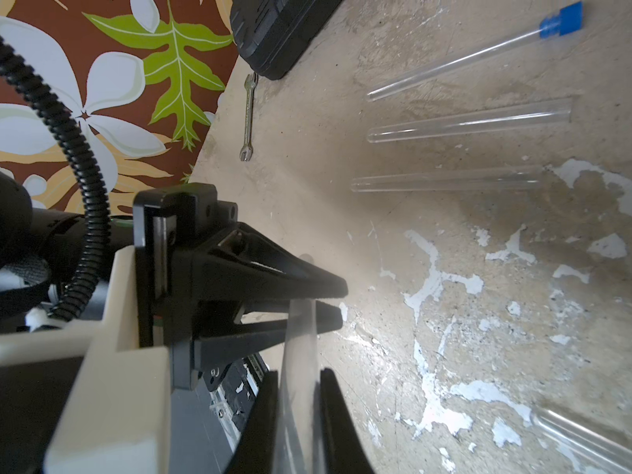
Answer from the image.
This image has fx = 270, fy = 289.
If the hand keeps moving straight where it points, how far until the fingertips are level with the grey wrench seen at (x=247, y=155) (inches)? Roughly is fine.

15 in.

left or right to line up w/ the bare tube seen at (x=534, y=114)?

Right.

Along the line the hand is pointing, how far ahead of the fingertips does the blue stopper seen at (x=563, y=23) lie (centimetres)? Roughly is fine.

16 cm.

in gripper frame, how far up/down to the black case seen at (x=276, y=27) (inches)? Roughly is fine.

Up: 6 in.

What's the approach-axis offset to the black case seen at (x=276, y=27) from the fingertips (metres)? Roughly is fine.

0.35 m.

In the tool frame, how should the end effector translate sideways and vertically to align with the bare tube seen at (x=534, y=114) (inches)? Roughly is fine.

Right: 7 in and up: 3 in.

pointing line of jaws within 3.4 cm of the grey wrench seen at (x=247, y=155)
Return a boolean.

False

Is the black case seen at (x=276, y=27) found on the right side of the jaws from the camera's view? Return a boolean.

False

